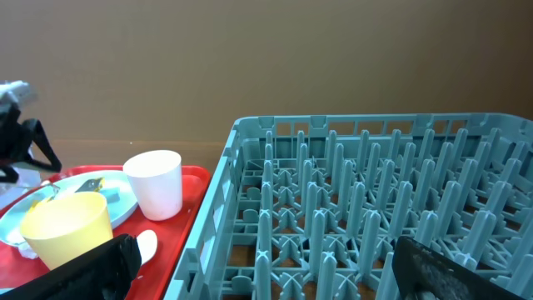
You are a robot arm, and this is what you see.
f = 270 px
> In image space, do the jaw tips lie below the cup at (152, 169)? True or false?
true
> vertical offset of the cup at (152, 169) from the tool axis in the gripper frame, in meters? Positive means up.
-0.109
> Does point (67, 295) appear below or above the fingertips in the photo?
below
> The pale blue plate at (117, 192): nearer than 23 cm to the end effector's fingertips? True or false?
false
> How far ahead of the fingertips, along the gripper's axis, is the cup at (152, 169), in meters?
0.254
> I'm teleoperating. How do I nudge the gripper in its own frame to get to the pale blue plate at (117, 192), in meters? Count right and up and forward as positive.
[-0.230, -0.164, 0.280]
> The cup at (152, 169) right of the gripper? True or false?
false
